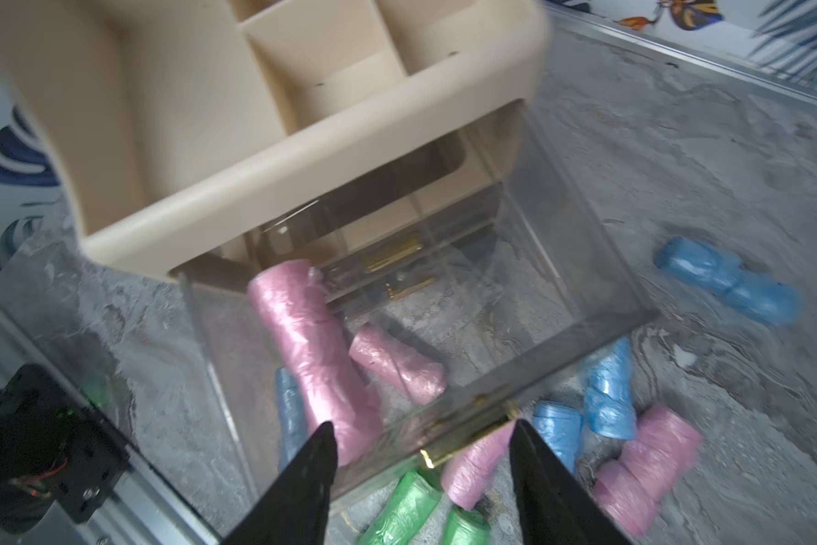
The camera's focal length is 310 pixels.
In the camera image, which side of the pink roll at (417,376) is the gripper on: left or right?

right

Could the fingertips reach the green roll at (417,496) only by traveling more than 100 mm in a straight line?

yep

